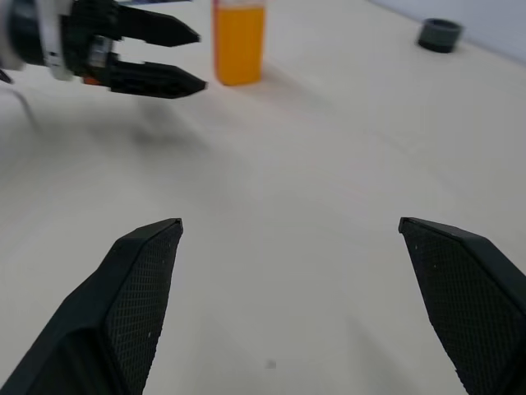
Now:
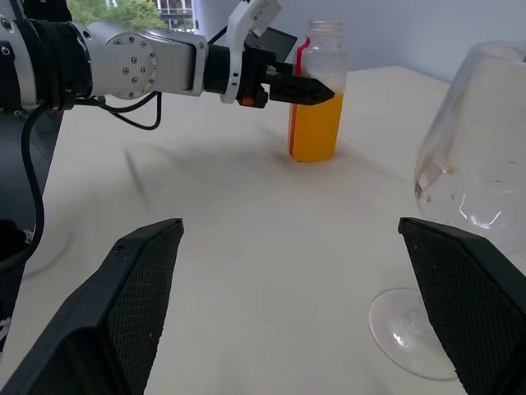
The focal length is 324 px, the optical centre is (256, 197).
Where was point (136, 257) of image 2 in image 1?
on the gripper
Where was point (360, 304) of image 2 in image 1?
[292, 216]
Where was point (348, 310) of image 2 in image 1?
[281, 222]
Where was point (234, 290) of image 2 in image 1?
[170, 212]
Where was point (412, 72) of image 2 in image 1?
out of view
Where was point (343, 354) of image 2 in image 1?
[274, 260]
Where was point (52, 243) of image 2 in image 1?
out of view
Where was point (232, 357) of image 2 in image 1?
hidden
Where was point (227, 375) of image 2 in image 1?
hidden
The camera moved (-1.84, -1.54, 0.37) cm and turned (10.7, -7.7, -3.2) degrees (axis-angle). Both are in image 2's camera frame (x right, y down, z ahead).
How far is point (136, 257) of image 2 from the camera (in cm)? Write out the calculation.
In image 1: it moves with the camera, so can't triangulate
Depth ≈ 7.2 cm
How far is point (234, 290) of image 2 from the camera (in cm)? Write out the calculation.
In image 1: (170, 212)
Lens distortion: small
With the camera's turn undone = (170, 212) rotated by (-10.7, 7.7, 3.2) degrees = (211, 269)
Parallax in x = 211 − 234 = -23 px
Pixels from centre = 211 − 256 = -45 px
Depth = (focal length × move right − pixels from centre × move ahead) ÷ parallax = (324 × (-1.84) − (-45) × 0.37) ÷ (-23) = (-596.16 − (-16.65)) ÷ (-23) = -579.51 ÷ (-23) = 25.2 cm
